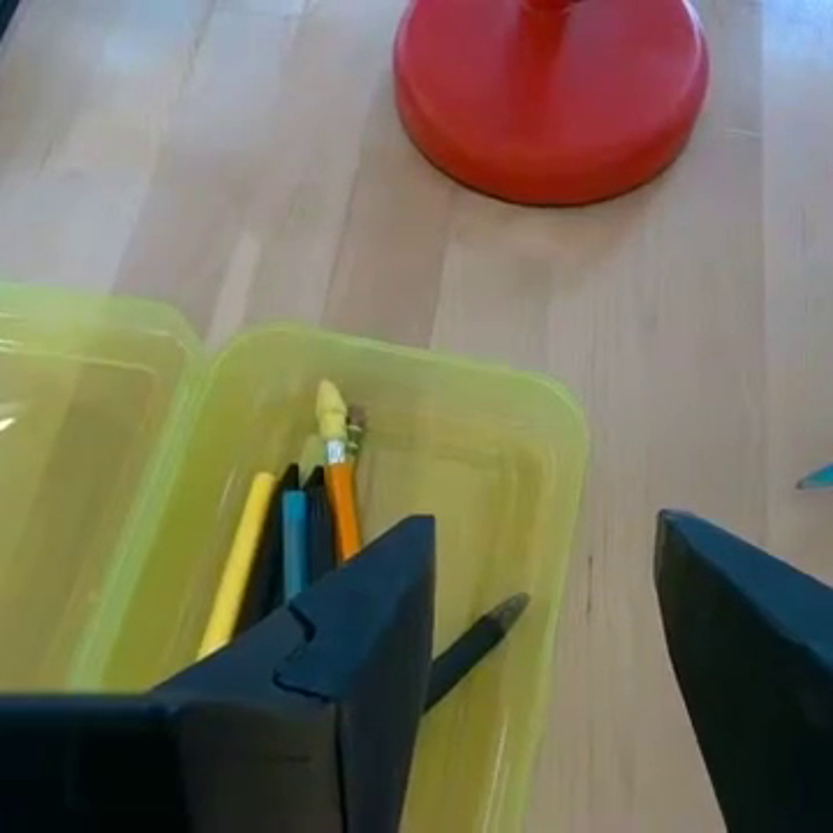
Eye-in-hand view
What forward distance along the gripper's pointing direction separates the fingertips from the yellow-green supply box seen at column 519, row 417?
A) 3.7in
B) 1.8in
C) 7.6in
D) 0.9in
C
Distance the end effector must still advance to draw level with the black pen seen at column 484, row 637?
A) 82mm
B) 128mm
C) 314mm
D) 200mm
B
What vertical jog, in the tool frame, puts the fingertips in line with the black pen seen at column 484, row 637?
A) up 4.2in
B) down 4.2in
B
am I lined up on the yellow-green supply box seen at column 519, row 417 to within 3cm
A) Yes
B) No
B
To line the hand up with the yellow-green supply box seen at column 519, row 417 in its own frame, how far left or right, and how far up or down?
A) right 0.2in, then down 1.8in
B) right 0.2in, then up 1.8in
A
